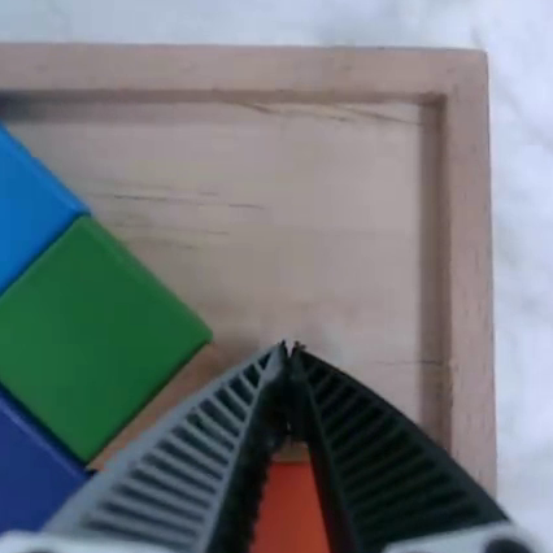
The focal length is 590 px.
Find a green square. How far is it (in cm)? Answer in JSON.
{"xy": [86, 335], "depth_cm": 11.2}
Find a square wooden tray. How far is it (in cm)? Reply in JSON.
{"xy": [300, 188], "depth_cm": 11.9}
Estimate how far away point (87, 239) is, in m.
0.11
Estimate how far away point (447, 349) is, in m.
0.12
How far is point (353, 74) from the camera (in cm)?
11.5
